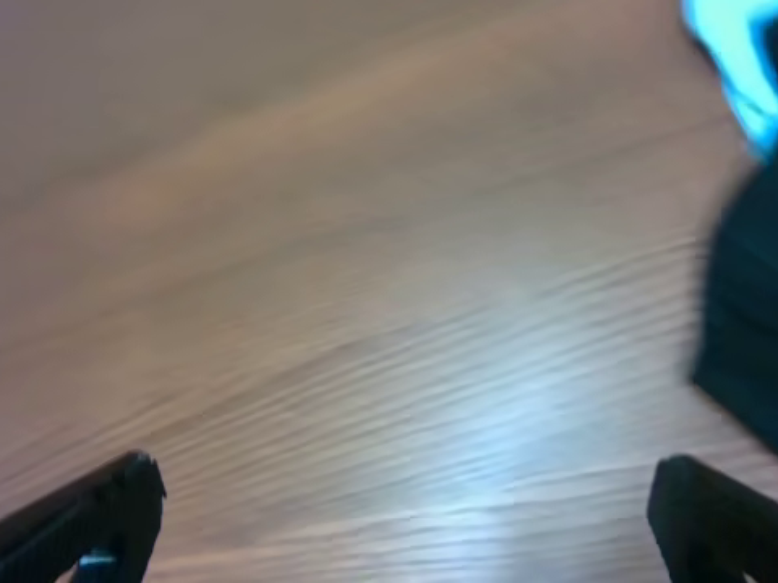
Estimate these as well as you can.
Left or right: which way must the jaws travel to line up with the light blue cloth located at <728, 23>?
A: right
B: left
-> A
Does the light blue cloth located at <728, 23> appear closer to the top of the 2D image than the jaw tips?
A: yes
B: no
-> A
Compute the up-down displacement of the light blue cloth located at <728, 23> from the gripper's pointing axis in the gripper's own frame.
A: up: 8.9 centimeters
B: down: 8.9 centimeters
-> A
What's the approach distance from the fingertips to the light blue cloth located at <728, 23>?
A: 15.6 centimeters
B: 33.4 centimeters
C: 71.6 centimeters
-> B
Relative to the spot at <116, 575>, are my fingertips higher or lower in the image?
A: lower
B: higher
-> B
